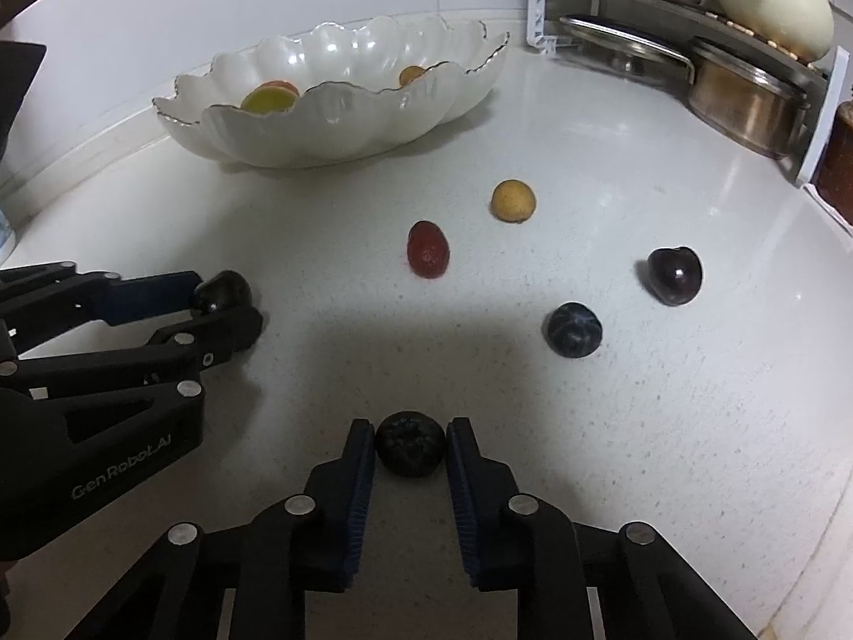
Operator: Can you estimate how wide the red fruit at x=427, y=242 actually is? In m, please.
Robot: 0.018
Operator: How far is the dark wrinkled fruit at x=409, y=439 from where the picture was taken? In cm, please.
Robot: 11.7
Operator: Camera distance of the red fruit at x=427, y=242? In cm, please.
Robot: 17.2
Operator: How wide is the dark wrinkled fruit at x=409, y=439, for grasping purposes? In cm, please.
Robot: 2.2
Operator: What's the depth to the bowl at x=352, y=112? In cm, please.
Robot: 18.6
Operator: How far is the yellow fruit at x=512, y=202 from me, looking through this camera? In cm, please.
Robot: 18.8
